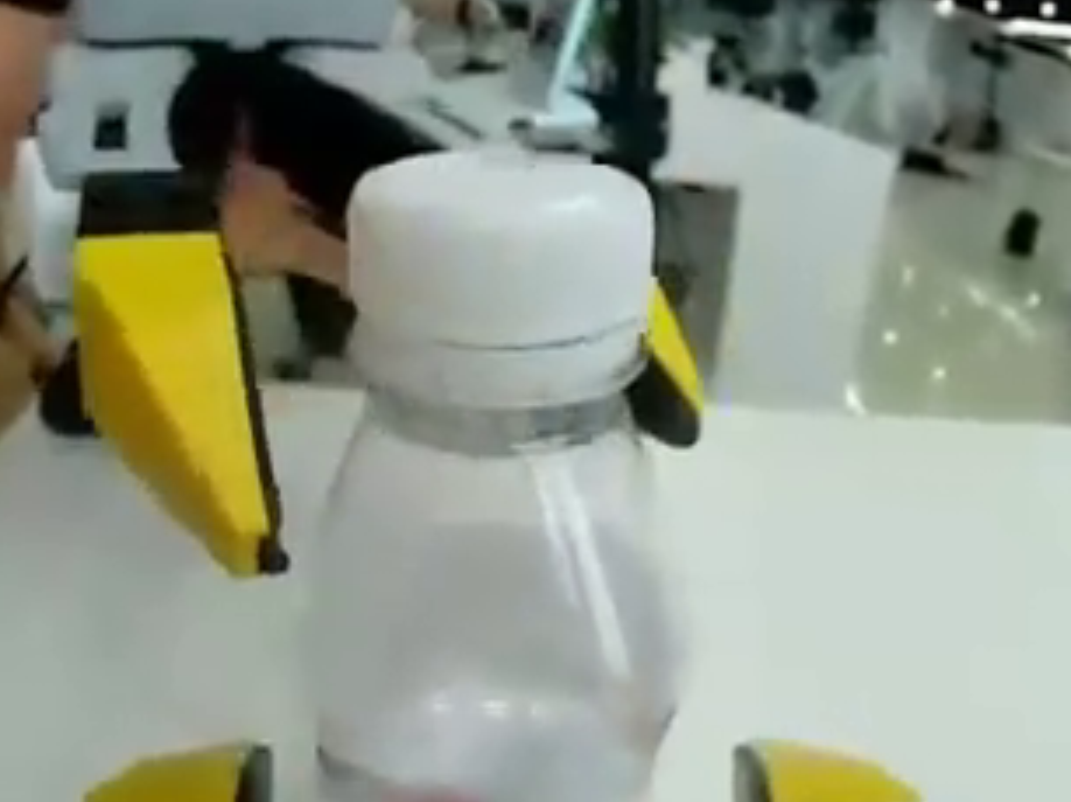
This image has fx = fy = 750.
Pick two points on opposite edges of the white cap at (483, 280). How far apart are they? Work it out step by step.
Physical size ≈ 3.1 cm
Edges: (351, 280), (649, 280)
Apparent size = 649 − 351 = 298 px
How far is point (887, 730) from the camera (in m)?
0.213
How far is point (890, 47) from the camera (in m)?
4.024
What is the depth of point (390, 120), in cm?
15.8
